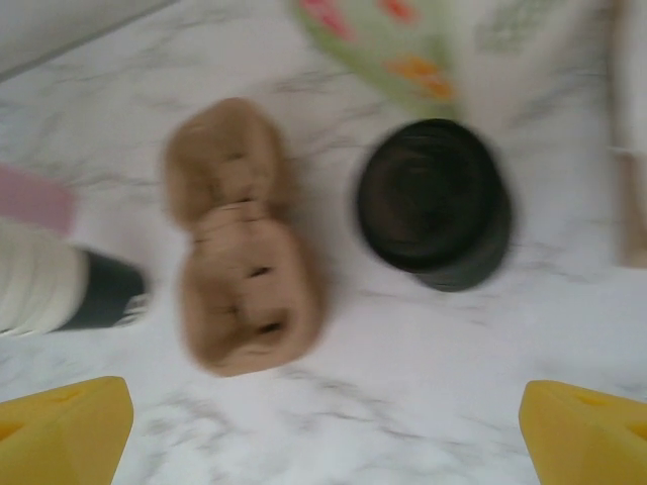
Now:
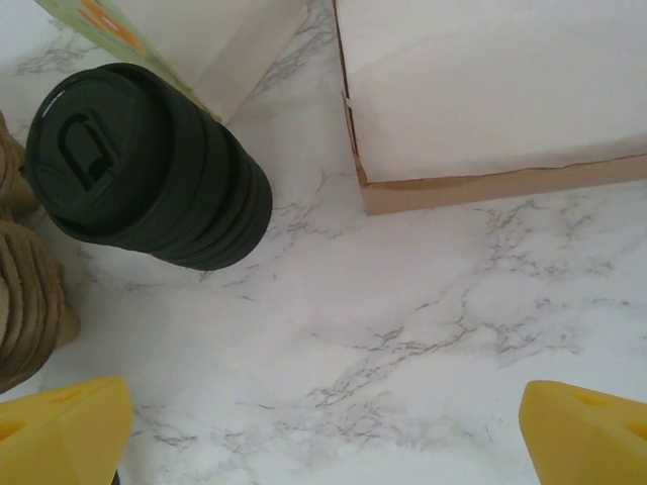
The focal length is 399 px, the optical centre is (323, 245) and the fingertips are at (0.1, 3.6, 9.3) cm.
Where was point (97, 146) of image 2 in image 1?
[436, 197]
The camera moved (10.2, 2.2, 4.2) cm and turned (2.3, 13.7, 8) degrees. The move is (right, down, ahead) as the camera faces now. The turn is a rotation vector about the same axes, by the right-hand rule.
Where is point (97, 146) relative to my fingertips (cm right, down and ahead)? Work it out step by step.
In image 1: (436, 197)
Lens distortion: small
Corrected for the turn = (436, 197) rotated by (-2.3, -13.7, -8) degrees = (331, 206)
Disparity in x = 331 - 97 = 234 px
Pixels from centre = 331 - 323 = 8 px
Depth = (focal length * move right - pixels from centre * move ahead) / disparity = (399 * 10.2 - 8 * 4.2) / 234 = (4069.8 - 33.6) / 234 = 4036.2 / 234 = 17.2 cm
Right of the camera = (x - centre x) * depth / focal length = (97 - 323) * 17.2 / 399 = -9.7 cm
Down from the camera = (y - centre y) * depth / focal length = (146 - 245) * 17.2 / 399 = -4.3 cm
Offset = (right, down, depth) - fingertips = (-9.7, -4.3, 17.2) - (0.1, 3.6, 9.3) = (-9.8, -7.9, 7.9) cm
If I closed now, would that point be between the fingertips? no
